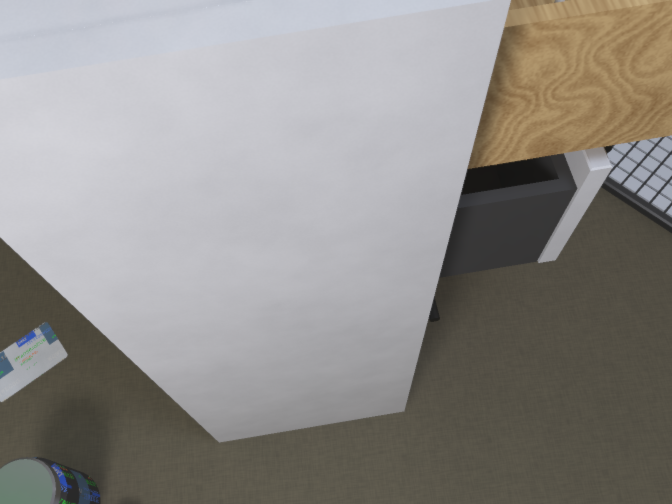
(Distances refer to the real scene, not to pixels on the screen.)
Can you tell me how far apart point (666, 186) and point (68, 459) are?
2.440 ft

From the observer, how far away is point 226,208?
28.1 cm

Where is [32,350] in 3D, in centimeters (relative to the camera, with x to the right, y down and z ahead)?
(-34.8, 11.3, 74.5)

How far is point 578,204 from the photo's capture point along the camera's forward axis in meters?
0.387

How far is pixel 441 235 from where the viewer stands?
0.339m

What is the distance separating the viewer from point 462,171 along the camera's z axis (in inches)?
11.27

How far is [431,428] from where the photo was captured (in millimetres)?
694

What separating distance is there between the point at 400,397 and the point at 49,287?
0.440 metres

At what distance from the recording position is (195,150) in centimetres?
24.1

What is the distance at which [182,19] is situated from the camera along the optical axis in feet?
0.663

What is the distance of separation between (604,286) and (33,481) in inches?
24.47

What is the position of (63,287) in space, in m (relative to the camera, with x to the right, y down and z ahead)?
(-0.134, 0.017, 0.320)

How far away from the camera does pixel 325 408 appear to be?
0.634 meters

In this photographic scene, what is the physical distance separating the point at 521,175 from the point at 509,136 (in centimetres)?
12.9

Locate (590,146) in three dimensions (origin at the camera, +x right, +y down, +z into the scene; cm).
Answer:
(12.8, -5.3, 33.6)

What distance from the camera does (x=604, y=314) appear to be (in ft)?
2.436
